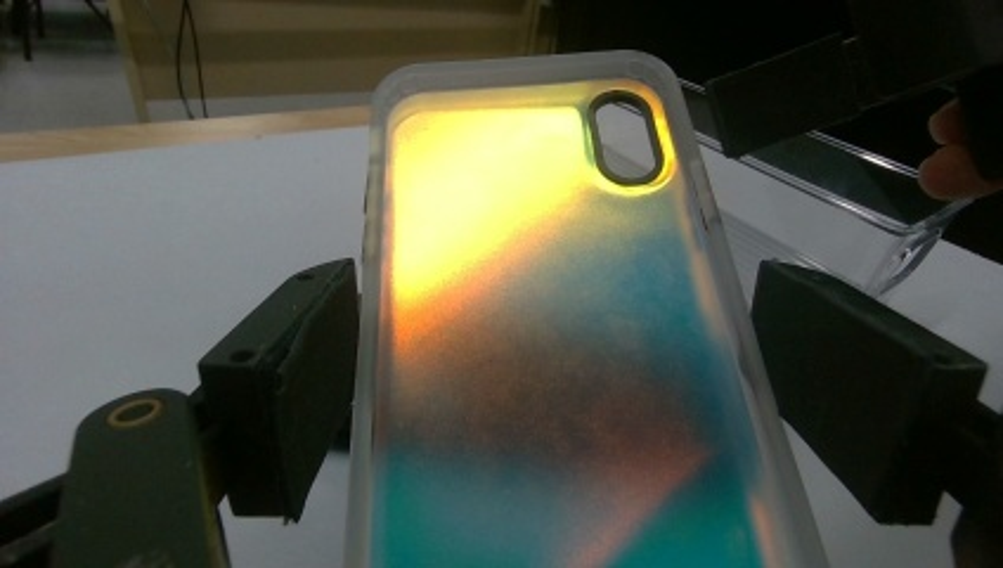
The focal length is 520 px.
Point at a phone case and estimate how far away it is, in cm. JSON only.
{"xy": [568, 443], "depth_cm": 7.8}
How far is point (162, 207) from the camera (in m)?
0.281
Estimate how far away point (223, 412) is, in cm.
6.6
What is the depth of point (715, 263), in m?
0.090
